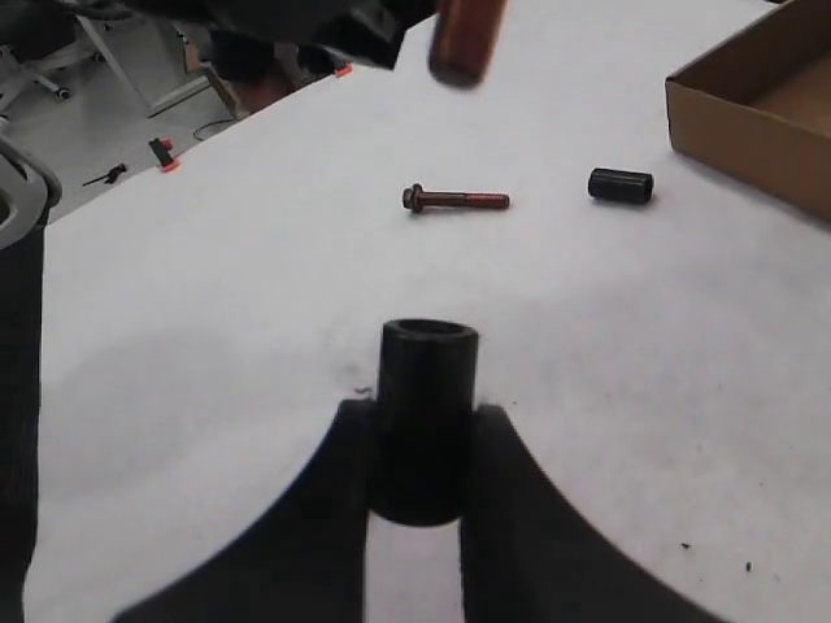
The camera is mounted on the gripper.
Of the cardboard box at column 760, row 96 and the matte black cylindrical sleeve at column 429, row 391, which is a longer way from the camera?
Answer: the cardboard box
Measure longest side of the matte black cylindrical sleeve at column 429, row 391. In centimetres, please. Roughly is fine. Spell it out.
Answer: four centimetres
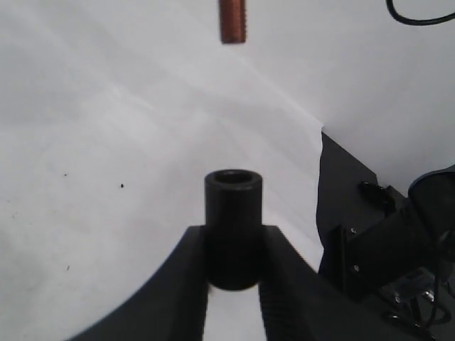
Measure longest side of the upright sleeve at column 234, row 234. In centimetres, please. Roughly is fine. Spell it out.
Answer: four centimetres
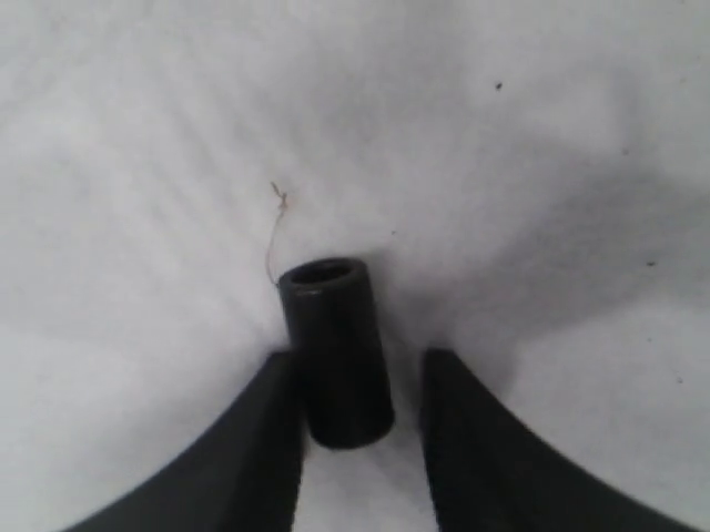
Measure longest side of the black sleeve at column 336, row 350. In centimetres, please. Roughly is fine. Spell it out.
Answer: four centimetres
